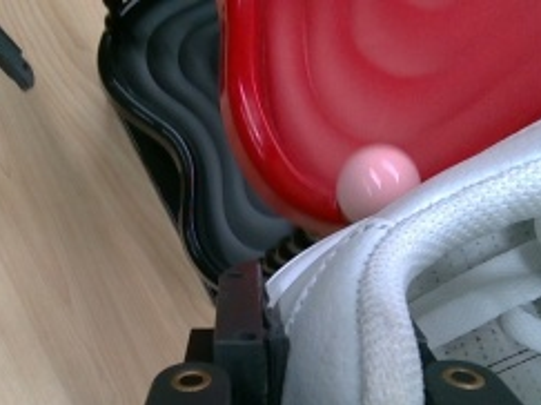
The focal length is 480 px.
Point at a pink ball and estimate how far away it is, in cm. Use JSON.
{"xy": [379, 181], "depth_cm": 16.9}
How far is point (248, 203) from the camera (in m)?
0.414
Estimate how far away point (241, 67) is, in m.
0.204
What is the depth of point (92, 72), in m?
0.519
